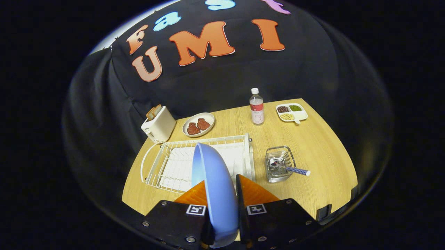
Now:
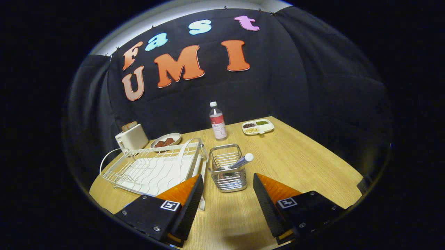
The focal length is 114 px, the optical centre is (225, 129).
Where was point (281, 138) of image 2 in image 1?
[313, 130]
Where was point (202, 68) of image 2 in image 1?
[232, 45]
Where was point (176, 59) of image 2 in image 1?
[198, 36]
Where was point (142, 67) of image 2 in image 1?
[154, 47]
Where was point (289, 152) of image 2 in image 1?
[318, 147]
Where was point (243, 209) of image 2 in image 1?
[284, 196]
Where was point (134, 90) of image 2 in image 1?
[149, 71]
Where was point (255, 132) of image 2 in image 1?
[291, 120]
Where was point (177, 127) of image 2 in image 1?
[205, 105]
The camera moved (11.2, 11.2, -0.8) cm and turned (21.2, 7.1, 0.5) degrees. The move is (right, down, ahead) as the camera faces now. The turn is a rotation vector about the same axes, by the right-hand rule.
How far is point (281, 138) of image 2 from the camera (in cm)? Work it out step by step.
Match in image 1: (313, 130)
Lens distortion: too large to triangulate
Estimated depth ≈ 41.4 cm
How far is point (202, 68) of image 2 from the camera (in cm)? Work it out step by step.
Match in image 1: (232, 45)
Lens distortion: too large to triangulate
Estimated depth ≈ 61.3 cm
